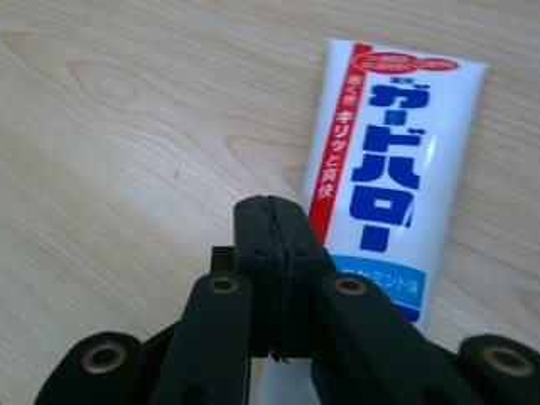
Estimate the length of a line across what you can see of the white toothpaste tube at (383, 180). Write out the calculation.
True size ≈ 4.9 cm
Endpoints: (310, 163), (453, 197)
Size in the image = √((453 - 310)² + (197 - 163)²) = 147 px
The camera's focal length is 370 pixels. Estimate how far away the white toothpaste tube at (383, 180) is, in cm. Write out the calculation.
Distance from the camera = focal length · true size / size in the image = 370 · 4.9 / 147 = 12.3 cm
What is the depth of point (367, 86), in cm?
13.7
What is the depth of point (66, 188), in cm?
16.4
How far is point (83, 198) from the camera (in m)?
0.160
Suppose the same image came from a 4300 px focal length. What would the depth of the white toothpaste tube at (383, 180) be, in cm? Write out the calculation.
Distance from the camera = focal length · true size / size in the image = 4300 · 4.9 / 147 = 143.3 cm
